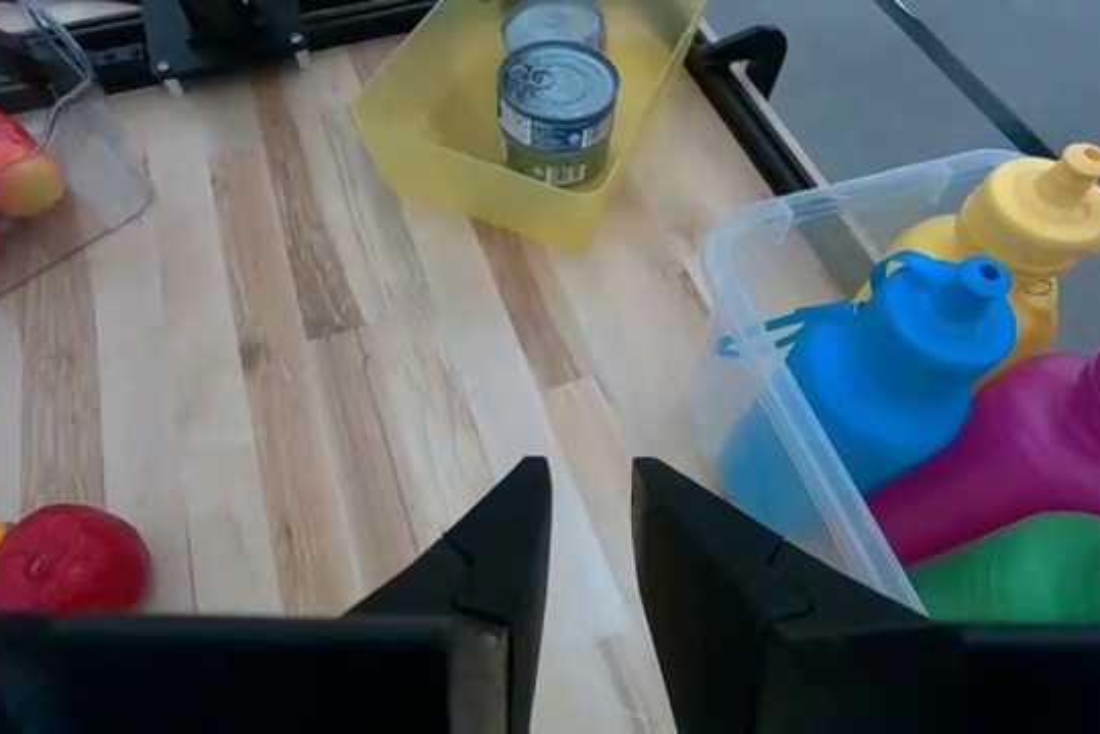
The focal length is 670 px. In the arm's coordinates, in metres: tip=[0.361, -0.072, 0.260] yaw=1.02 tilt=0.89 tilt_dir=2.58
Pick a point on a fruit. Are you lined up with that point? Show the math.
Fruit: at (72, 563)
Where the gripper would land if it went straight down: (540, 674)
Error right in the image ≈ -0.226 m
Error up in the image ≈ 0.040 m
Image right, in the arm's axes = (cos(yaw), sin(yaw)) = (cos(1.02), sin(1.02)) = (0.523, 0.852)
Image up, in the arm's axes = (-sin(yaw), cos(yaw)) = (-0.852, 0.523)
Move = error right × image right + error up × image up = -0.226 × (0.523, 0.852) + 0.040 × (-0.852, 0.523) = (-0.152, -0.172) m
Target = tip + move = (0.361, -0.072) + (-0.152, -0.172) = (0.209, -0.244) m
Length of the move = √((-0.152)² + (-0.172)²) = 0.230 m
Lined up (within 0.02 m)? 0.230 ≥ 0.02, so no
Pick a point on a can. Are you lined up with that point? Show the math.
Can: at (557, 78)
Where the gripper would land if it went straight down: (540, 674)
Error right in the image ≈ 0.010 m
Error up in the image ≈ 0.377 m
Image right, in the arm's axes = (cos(yaw), sin(yaw)) = (cos(1.02), sin(1.02)) = (0.523, 0.852)
Image up, in the arm's axes = (-sin(yaw), cos(yaw)) = (-0.852, 0.523)
Move = error right × image right + error up × image up = 0.010 × (0.523, 0.852) + 0.377 × (-0.852, 0.523) = (-0.316, 0.206) m
Target = tip + move = (0.361, -0.072) + (-0.316, 0.206) = (0.045, 0.134) m
Length of the move = √((-0.316)² + 0.206²) = 0.377 m
Lined up (within 0.02 m)? 0.377 ≥ 0.02, so no
